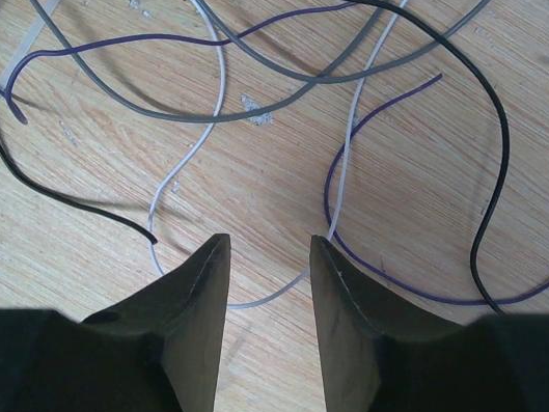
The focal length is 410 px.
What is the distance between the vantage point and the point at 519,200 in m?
0.19

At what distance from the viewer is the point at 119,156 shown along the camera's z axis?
0.20 meters

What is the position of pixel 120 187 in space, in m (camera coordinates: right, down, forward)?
(-0.075, -0.009, 0.200)

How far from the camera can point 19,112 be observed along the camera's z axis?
0.20m

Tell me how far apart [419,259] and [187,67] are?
0.14 m

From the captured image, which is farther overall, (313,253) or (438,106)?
(438,106)

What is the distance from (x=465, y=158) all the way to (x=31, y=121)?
208 mm

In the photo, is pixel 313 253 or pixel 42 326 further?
pixel 313 253

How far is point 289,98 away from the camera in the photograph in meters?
0.19

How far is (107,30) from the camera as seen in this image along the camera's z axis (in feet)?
0.62

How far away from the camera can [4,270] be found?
21.0cm

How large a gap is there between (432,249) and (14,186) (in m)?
0.21

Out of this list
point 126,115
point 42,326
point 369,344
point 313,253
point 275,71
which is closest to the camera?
point 42,326

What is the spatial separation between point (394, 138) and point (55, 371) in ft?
0.57

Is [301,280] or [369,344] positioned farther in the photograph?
[301,280]

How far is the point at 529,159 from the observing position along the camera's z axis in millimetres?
185

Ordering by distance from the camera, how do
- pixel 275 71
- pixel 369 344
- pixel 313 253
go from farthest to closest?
pixel 275 71, pixel 313 253, pixel 369 344

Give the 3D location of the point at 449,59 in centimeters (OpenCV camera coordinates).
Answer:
(8.0, -6.7, 18.1)

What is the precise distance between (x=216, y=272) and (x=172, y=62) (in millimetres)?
118

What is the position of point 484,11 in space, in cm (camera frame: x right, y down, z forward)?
(9.4, -8.7, 17.7)

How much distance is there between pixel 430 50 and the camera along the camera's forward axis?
0.18 m

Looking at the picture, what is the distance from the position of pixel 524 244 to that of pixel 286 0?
0.16 m

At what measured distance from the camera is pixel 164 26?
0.614ft
